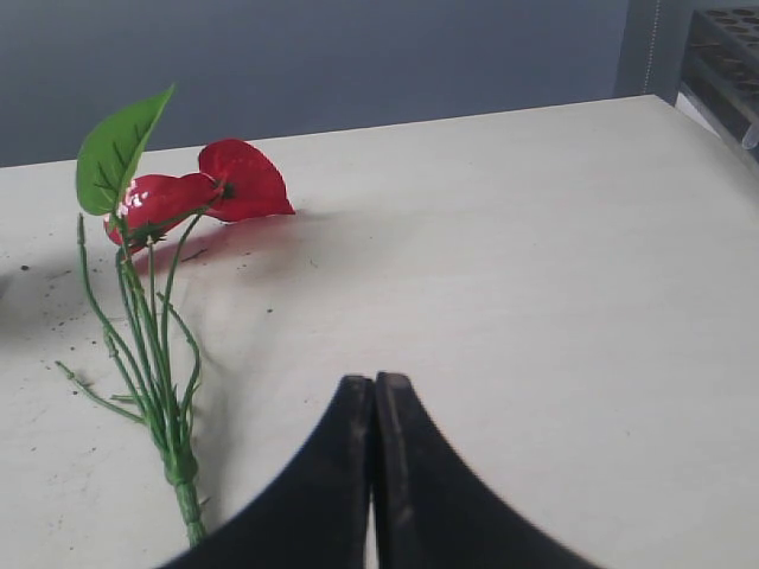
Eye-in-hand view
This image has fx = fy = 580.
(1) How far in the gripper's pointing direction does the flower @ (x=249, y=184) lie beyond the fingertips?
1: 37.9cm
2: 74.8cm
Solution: 1
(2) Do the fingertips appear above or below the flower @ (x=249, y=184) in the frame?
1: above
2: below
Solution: 2
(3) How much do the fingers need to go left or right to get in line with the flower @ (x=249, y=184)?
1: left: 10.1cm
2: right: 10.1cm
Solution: 1
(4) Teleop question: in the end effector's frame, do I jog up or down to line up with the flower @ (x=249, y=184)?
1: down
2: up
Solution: 1
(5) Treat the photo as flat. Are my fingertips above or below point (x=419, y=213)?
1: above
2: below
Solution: 2
